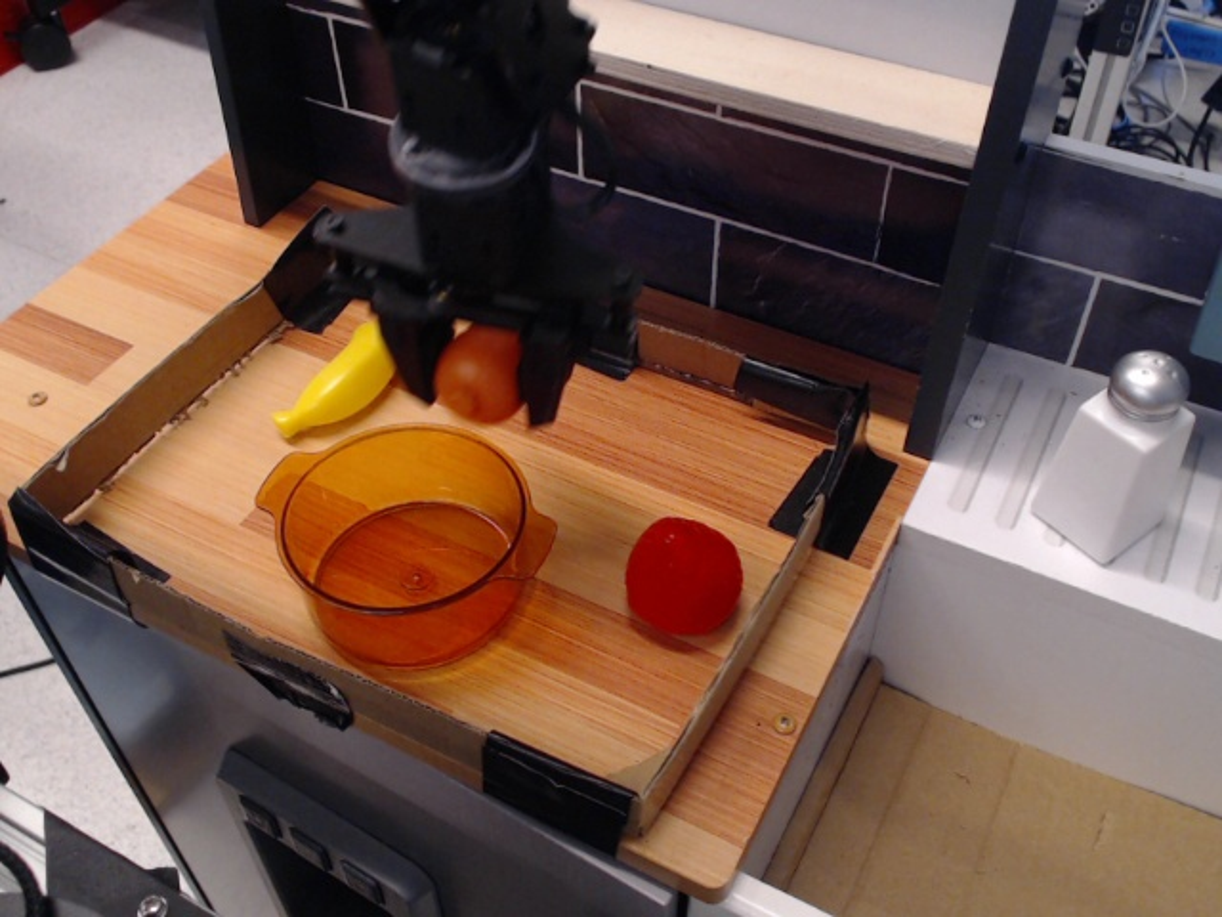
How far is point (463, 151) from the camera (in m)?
0.303
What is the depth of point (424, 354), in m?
0.387
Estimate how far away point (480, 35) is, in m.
0.287
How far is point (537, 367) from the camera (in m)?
0.367
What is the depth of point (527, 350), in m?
0.361
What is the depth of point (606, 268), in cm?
35.2
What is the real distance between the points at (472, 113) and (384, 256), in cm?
7.5
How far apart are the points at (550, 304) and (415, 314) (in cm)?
4.5
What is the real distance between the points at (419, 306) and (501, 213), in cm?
6.1
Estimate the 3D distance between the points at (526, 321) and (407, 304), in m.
0.037
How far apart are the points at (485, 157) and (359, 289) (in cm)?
9.0
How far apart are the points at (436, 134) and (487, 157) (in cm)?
1.5
